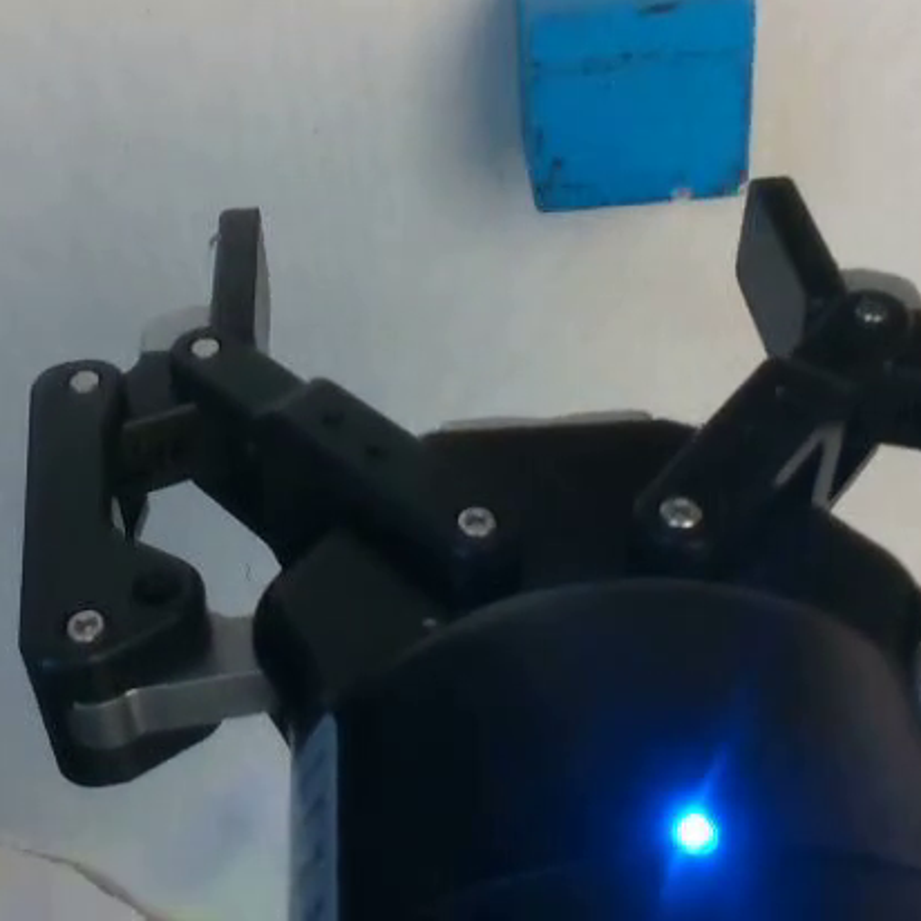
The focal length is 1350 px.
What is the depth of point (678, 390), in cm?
40.8
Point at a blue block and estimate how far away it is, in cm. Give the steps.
Position in the image: (631, 68)
Edge pixels: (519, 84), (751, 64)
Size in the image = sqrt((751 - 519)^2 + (84 - 64)^2) = 233 px
Actual size: about 5.1 cm
Distance from the camera = focal length * actual size / size in the image = 1350 * 5.1 / 233 = 29.5 cm
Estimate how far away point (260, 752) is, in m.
0.502
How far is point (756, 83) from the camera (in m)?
0.358
